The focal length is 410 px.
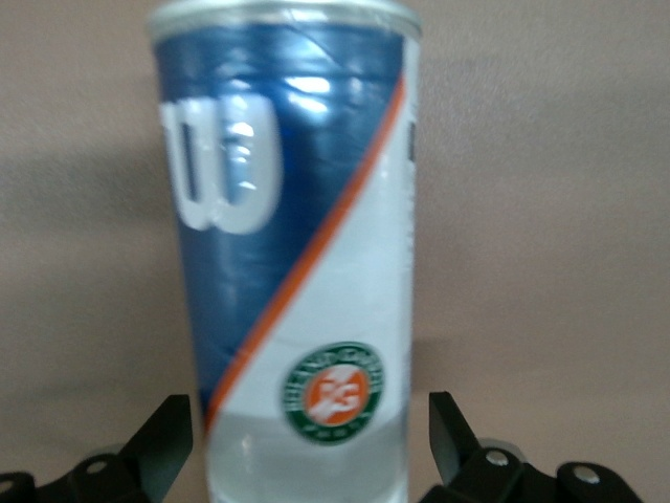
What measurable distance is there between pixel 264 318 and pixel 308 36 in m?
0.068

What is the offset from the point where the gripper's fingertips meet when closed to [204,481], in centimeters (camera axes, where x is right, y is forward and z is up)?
(-5.5, 3.4, -5.2)

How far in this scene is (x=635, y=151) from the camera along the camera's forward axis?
0.166 meters

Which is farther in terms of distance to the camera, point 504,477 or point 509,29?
point 509,29

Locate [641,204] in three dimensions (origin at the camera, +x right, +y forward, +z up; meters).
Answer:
(0.131, 0.173, 0.021)

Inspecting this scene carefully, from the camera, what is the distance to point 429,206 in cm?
16.7

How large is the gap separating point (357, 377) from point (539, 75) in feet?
0.439

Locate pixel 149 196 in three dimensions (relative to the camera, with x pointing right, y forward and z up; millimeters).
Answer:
(-74, 159, 22)

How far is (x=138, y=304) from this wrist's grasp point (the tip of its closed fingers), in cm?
8.3

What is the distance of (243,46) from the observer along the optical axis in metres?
0.090

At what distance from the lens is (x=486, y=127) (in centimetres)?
16.0

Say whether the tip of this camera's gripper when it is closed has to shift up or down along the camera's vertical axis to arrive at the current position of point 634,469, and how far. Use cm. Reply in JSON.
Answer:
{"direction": "down", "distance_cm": 5.4}

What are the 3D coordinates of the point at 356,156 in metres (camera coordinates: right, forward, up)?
(0.005, 0.099, 0.023)

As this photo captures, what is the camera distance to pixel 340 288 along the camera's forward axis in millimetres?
106

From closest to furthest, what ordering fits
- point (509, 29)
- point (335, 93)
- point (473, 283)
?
1. point (335, 93)
2. point (509, 29)
3. point (473, 283)

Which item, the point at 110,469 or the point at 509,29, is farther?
the point at 509,29

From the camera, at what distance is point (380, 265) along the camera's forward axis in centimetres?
10.9

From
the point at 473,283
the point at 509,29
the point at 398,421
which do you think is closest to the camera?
the point at 398,421

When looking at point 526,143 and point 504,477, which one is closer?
point 504,477

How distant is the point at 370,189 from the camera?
0.103 m

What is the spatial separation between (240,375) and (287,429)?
2.0cm

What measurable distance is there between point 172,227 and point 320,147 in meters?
0.093

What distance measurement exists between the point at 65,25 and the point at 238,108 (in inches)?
3.90

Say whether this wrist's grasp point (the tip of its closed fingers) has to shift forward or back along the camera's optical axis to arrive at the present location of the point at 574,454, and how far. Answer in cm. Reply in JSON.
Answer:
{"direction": "forward", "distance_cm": 4.2}

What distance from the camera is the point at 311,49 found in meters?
0.090

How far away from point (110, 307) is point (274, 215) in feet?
0.369

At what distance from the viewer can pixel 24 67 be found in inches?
5.67
